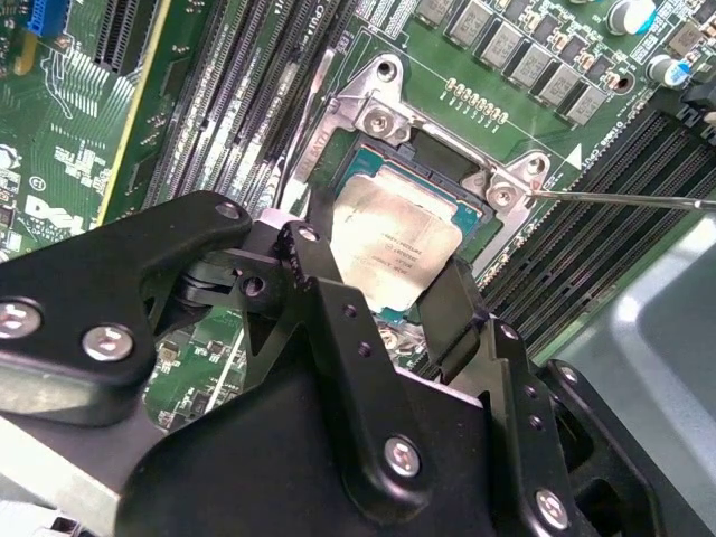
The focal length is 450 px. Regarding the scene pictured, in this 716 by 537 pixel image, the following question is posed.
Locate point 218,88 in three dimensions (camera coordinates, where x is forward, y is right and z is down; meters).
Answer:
(0.130, -0.040, -0.052)

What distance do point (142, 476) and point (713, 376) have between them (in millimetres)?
154

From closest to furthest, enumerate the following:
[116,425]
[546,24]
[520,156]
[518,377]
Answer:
[116,425], [518,377], [546,24], [520,156]

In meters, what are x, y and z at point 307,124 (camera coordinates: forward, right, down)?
(0.135, -0.015, -0.043)

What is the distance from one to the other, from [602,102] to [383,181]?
6.6 cm

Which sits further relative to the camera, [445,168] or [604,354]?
[604,354]

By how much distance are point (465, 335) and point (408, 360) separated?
6.5cm

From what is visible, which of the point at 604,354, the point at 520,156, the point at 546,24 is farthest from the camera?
the point at 604,354

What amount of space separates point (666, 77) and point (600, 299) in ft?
0.264

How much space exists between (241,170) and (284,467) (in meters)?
0.103

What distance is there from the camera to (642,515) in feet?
0.279

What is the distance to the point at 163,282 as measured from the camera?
89 mm

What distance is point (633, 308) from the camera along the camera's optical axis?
0.165 meters

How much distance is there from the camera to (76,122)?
0.137 m

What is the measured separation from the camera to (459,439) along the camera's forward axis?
0.082 meters

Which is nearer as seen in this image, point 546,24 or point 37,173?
point 546,24

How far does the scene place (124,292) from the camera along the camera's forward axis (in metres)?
0.072

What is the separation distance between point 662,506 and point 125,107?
6.63 inches

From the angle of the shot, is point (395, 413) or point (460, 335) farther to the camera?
point (460, 335)

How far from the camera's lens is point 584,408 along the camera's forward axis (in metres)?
0.104

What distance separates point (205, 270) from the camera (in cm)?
10.3

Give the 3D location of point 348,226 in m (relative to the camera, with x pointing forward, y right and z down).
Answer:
(0.145, -0.003, -0.013)

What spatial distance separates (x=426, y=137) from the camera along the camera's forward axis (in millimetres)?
137
